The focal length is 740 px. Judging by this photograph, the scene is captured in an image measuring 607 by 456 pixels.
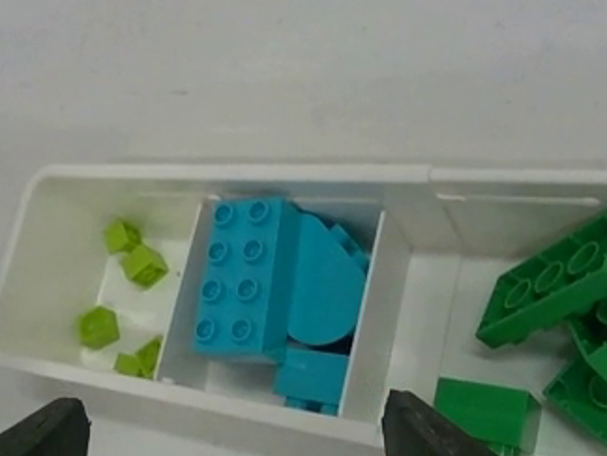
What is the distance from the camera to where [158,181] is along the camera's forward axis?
12.63 inches

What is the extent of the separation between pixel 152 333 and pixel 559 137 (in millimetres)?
205

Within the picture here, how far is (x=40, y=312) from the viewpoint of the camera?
35.4 cm

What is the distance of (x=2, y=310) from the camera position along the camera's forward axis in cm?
33.7

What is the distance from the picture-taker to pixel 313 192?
29.2 centimetres

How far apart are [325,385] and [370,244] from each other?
7.0 cm

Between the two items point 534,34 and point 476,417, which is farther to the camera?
point 534,34

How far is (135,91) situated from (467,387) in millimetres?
273

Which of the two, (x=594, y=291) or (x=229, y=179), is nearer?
(x=594, y=291)

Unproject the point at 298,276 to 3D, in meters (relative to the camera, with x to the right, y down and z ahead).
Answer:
(-0.002, 0.020, 0.297)

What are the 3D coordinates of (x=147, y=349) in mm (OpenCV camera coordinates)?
(-74, 57, 342)

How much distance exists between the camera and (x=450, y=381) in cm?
26.1

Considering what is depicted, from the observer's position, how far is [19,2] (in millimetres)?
523

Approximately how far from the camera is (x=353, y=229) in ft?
1.029

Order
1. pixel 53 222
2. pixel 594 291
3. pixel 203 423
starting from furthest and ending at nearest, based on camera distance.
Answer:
pixel 53 222, pixel 203 423, pixel 594 291

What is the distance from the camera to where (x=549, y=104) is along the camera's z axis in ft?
1.060

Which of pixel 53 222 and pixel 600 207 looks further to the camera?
pixel 53 222

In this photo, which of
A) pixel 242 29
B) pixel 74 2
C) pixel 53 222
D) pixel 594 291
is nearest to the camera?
pixel 594 291

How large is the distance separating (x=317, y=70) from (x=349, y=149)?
51 millimetres

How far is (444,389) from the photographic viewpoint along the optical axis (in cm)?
26.0

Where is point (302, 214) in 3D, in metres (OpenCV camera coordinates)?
(-0.001, -0.005, 0.306)

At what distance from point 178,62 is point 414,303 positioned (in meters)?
0.209

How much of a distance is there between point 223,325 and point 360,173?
0.251 feet
